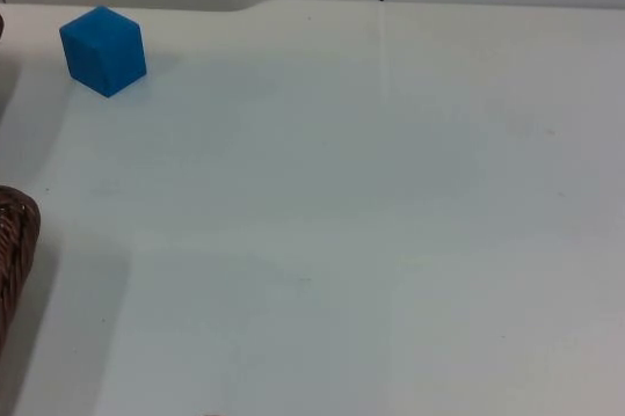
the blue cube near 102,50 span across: 7.4 cm
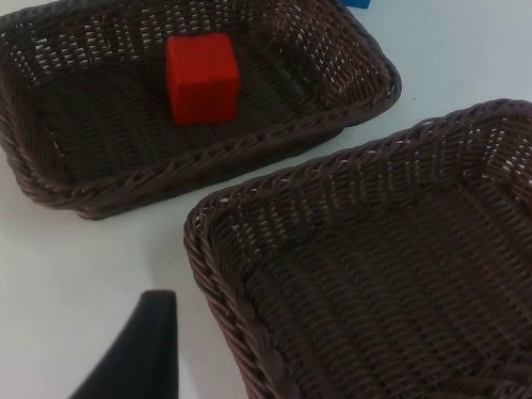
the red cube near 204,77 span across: 5.6 cm
